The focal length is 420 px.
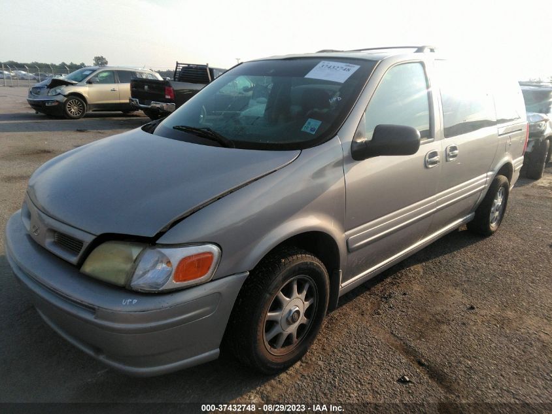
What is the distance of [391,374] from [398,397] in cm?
18

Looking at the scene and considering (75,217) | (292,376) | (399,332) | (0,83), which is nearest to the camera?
(75,217)

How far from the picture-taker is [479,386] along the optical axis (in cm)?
233

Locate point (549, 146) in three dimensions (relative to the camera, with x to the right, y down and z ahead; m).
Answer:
(5.34, -1.17, 8.17)

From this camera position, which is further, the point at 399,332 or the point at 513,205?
the point at 513,205

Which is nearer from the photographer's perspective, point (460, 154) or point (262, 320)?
point (262, 320)

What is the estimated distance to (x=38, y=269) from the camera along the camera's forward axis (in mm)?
2028

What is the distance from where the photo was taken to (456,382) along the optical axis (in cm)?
235

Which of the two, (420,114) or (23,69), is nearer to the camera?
(420,114)

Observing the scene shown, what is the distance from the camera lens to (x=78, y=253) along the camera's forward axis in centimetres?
194

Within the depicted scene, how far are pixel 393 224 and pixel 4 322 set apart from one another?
8.60 ft

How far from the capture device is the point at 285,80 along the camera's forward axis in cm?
301

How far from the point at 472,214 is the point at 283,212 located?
282 centimetres

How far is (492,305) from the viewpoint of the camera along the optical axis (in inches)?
126

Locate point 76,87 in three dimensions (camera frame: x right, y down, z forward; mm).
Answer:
(-6136, -3676, 12847)

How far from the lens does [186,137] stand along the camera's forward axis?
8.86 feet

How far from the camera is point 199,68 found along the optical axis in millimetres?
12842

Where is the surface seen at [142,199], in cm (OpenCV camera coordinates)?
(-64, -3, 199)

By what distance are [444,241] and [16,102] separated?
18.7 metres

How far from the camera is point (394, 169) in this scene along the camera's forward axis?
2.77 meters

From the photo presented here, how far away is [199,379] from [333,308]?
0.93 meters

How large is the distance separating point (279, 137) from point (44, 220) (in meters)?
1.36

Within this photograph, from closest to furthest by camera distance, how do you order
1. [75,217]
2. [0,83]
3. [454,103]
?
[75,217], [454,103], [0,83]
